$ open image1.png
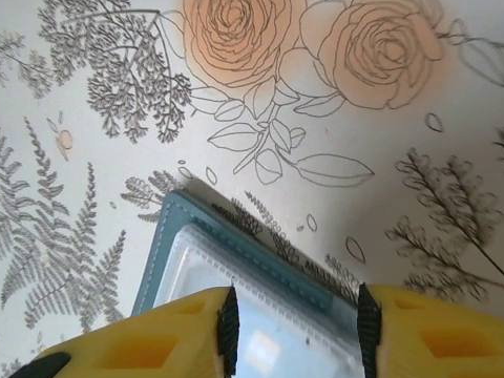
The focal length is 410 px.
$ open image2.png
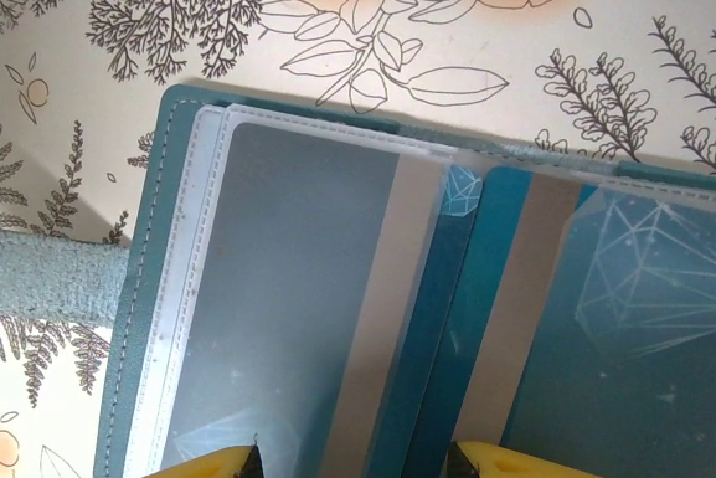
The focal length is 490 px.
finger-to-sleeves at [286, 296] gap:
4 centimeters
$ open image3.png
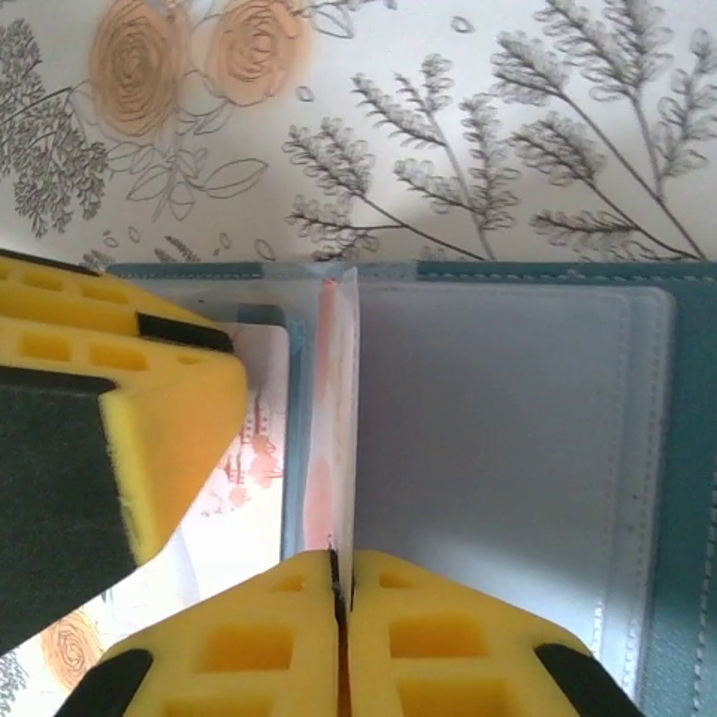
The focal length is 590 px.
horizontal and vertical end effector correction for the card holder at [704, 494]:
6 centimeters to the right and 1 centimeter up
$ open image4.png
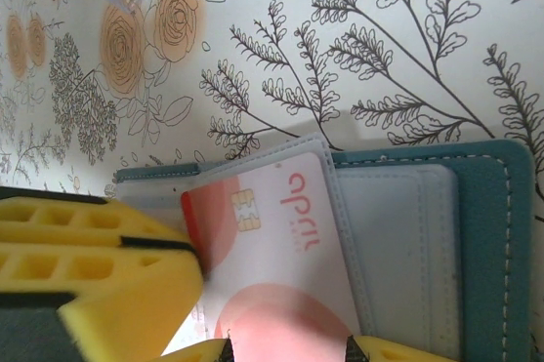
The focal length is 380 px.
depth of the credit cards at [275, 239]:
10 centimeters
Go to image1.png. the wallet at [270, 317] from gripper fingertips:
2 centimeters
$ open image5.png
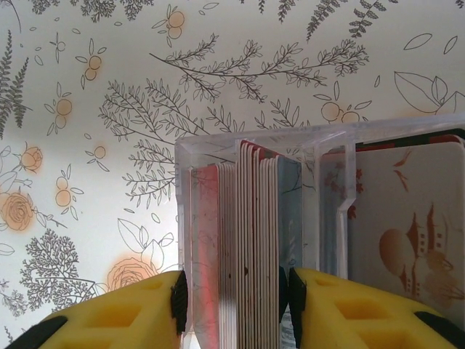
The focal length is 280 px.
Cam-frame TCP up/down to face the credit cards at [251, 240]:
Up
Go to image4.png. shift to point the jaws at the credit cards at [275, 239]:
0 centimeters to the left and 2 centimeters up
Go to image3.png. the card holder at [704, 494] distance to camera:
10 centimeters
